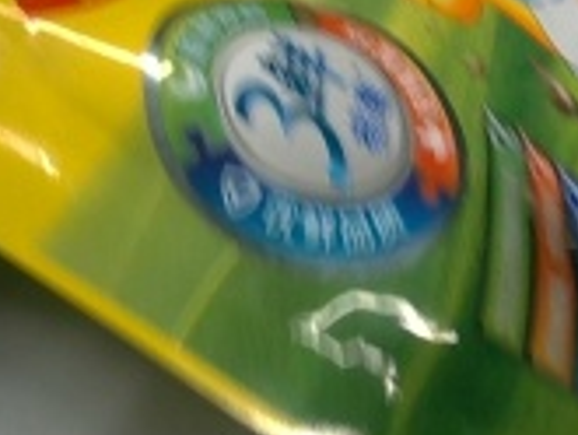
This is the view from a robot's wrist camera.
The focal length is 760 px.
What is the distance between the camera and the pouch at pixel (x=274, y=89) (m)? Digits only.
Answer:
0.09
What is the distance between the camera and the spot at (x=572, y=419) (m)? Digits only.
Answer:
0.09
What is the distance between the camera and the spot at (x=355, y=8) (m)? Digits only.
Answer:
0.10
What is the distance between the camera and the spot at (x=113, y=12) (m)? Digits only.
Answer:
0.08
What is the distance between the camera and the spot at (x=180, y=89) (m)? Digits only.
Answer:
0.08
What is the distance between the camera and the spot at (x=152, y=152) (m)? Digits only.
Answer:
0.08
